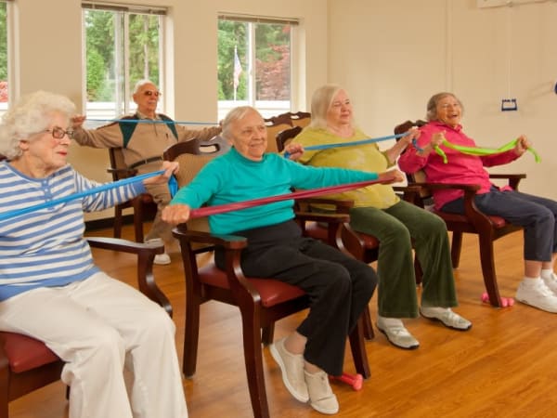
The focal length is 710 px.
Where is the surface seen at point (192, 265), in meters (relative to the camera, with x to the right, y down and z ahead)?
(-0.32, 0.21, 2.63)

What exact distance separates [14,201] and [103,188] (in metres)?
0.27

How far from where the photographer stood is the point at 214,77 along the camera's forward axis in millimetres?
6441

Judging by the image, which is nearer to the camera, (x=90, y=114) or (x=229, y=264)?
(x=229, y=264)

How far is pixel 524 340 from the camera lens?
3.19 metres

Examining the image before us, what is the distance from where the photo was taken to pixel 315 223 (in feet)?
11.1

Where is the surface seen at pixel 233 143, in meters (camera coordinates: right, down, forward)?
(-0.17, -0.25, 2.70)

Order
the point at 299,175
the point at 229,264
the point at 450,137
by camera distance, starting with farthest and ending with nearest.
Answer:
1. the point at 450,137
2. the point at 299,175
3. the point at 229,264

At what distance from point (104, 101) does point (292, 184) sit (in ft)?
11.8

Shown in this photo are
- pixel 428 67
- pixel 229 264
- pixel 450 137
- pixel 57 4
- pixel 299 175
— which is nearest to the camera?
pixel 229 264

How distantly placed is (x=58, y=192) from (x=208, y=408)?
910mm

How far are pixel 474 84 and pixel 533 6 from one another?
31.7 inches

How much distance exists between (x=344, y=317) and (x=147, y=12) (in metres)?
4.39

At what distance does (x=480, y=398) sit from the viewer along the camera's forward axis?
2584 mm

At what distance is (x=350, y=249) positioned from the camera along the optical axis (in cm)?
315

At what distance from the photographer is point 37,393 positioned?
2598 mm

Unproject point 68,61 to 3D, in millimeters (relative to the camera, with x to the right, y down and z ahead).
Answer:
(-1638, -1146, 5555)

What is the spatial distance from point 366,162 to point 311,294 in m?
1.07

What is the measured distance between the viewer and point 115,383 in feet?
6.11

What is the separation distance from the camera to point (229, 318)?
11.5 feet

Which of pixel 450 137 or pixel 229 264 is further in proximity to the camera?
pixel 450 137

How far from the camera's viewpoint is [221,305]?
3.72 m
